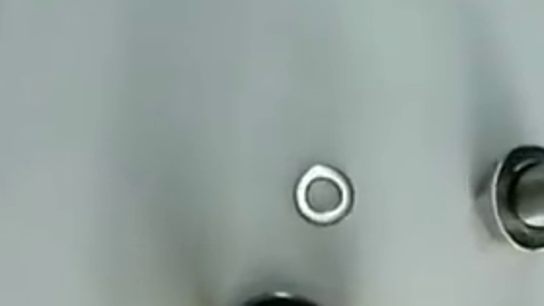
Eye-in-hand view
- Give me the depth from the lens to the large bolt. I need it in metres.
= 0.096
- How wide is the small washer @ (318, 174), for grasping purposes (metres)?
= 0.018
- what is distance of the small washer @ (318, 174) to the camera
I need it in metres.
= 0.131
